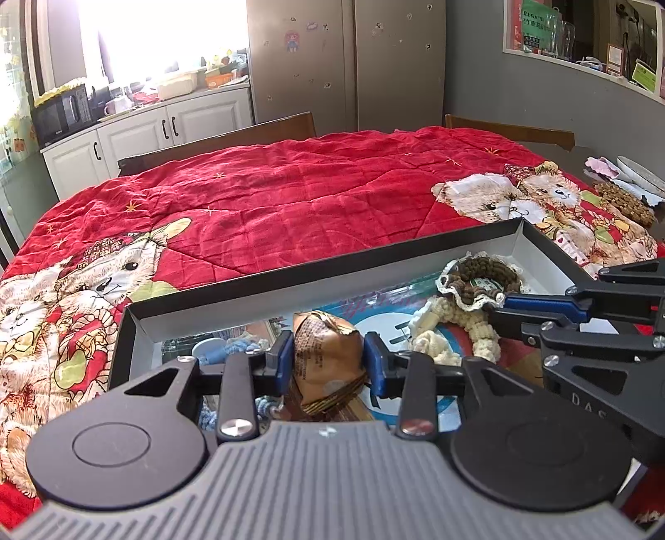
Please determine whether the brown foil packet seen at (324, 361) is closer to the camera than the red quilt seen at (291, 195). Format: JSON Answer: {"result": true}
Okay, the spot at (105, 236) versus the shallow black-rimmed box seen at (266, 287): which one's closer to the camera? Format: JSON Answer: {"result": "shallow black-rimmed box seen at (266, 287)"}
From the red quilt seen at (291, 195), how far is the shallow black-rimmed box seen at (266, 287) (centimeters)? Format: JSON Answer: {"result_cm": 18.6}
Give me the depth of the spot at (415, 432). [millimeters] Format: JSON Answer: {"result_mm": 59}
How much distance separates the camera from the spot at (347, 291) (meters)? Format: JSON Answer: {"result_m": 0.211}
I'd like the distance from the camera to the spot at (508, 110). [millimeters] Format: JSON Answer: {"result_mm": 1013}
